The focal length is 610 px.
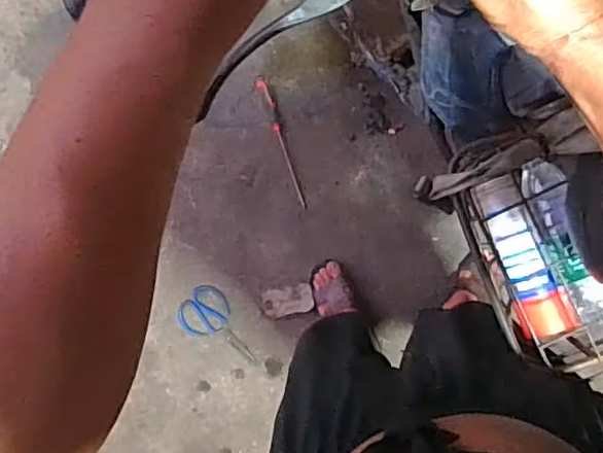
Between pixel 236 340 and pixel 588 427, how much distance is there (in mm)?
984

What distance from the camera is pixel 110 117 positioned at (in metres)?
0.165

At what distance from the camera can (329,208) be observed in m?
1.394

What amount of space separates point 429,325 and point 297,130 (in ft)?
1.853

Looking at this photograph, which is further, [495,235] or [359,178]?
[359,178]

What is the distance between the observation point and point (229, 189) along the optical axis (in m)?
1.417

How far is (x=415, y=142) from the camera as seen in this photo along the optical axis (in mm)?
1336

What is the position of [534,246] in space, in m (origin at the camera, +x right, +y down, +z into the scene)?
(0.275, 0.024, 0.720)

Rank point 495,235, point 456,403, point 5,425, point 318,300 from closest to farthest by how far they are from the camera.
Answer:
point 5,425
point 456,403
point 495,235
point 318,300

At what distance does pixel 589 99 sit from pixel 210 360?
1232mm

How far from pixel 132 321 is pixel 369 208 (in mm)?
1163

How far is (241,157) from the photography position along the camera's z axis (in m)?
1.402

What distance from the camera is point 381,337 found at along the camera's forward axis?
136.5cm

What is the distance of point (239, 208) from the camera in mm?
1415

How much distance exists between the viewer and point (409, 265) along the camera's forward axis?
136.5 cm

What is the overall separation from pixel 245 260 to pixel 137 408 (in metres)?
0.446

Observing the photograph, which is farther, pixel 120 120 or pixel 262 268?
pixel 262 268

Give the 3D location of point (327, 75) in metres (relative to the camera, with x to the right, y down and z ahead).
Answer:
(0.059, -0.339, 1.375)

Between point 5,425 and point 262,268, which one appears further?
point 262,268

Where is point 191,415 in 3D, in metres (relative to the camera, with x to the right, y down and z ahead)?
(-0.258, 0.444, 1.438)

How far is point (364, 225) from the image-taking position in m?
1.383

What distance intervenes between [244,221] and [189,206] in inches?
5.48

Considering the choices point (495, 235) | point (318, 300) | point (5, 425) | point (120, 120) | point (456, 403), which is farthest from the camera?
point (318, 300)
